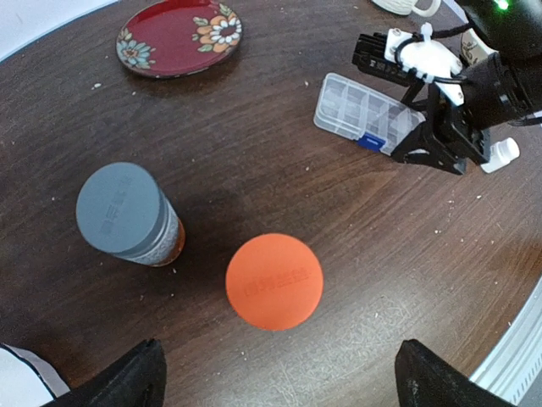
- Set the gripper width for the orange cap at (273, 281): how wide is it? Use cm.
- 5.2cm
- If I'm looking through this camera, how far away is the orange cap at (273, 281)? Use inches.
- 5.7in
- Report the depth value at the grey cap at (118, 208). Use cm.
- 13.8cm
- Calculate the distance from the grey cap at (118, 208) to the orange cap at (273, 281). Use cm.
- 9.2cm
